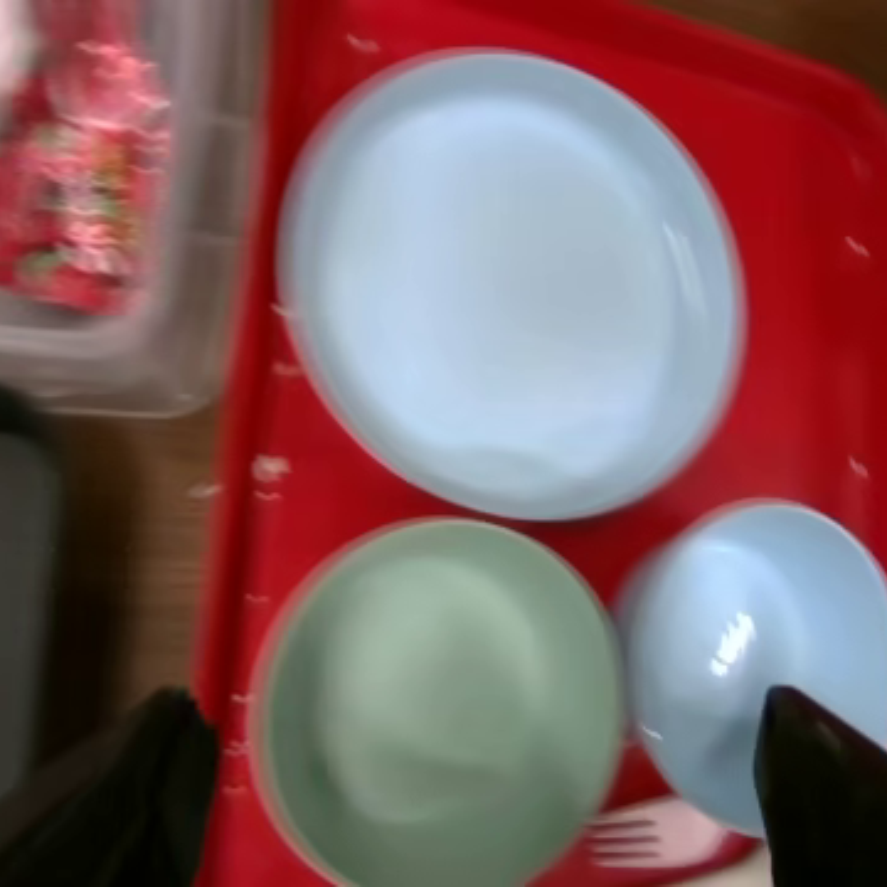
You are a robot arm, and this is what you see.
Tell me whether the jaws would still fall short of the red tray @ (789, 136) once pushed 15 cm along their axis. (Y/N)
=> Y.
The red tray sits on which side of the fingers, left or right?
=> Right.
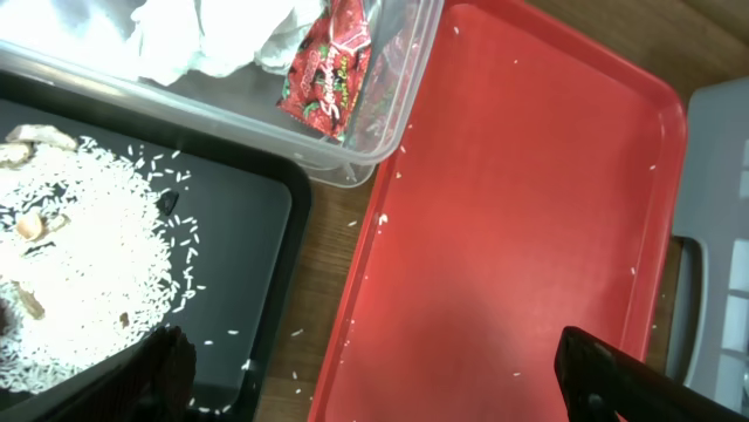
Tell me whether the jaws would still fall short of the black tray @ (248, 197) once pushed 10 cm along their axis. (Y/N)
=> Y.
The red wrapper @ (331, 60) sits on which side of the fingers, left or right?
=> Left.
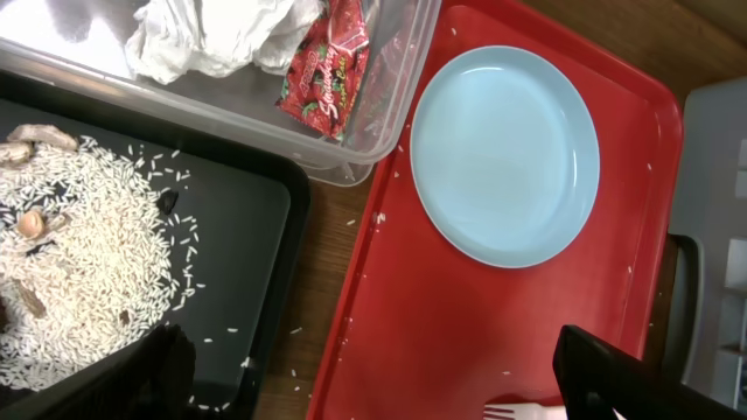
Tell me whether the jaws would still fall short of the plate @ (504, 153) once pushed 59 cm along their axis. (Y/N)
=> N.
The red wrapper @ (328, 64) sits on which side of the fingers, left or right?
=> Left.
